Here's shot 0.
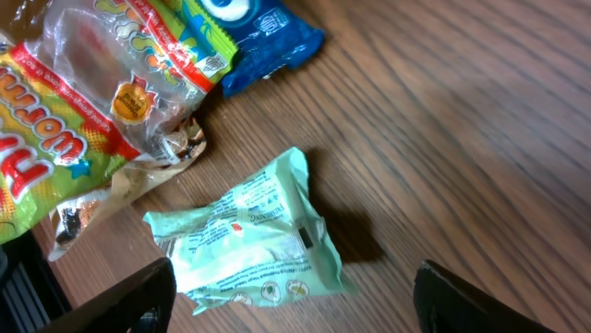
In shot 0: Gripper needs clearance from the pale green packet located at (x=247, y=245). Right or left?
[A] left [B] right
B

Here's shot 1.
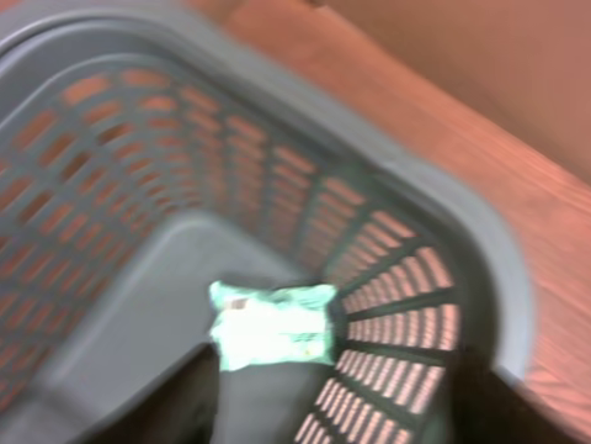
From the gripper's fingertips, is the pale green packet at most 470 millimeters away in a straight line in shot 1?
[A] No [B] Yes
B

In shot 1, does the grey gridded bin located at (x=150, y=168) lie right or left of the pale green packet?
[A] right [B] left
B

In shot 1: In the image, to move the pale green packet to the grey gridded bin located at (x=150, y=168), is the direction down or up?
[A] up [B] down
A

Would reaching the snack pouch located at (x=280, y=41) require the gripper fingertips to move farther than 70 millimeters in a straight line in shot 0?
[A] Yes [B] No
A

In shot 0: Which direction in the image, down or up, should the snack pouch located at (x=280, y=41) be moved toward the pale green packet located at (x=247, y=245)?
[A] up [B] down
B

